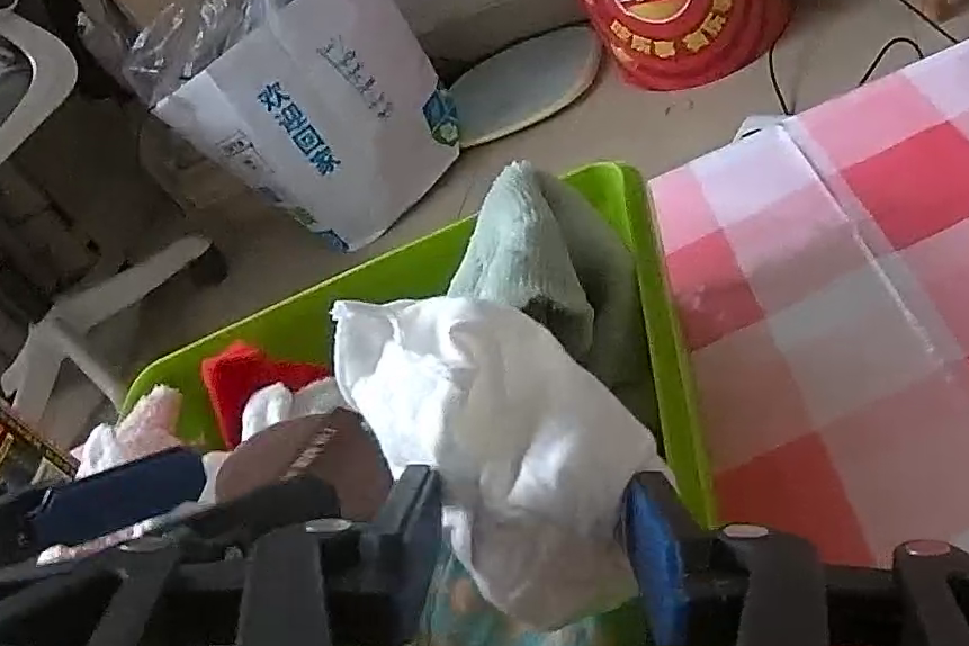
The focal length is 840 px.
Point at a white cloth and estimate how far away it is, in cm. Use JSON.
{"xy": [468, 388], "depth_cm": 12.9}
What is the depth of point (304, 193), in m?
1.09
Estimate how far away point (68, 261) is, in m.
1.53
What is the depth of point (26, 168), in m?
1.46
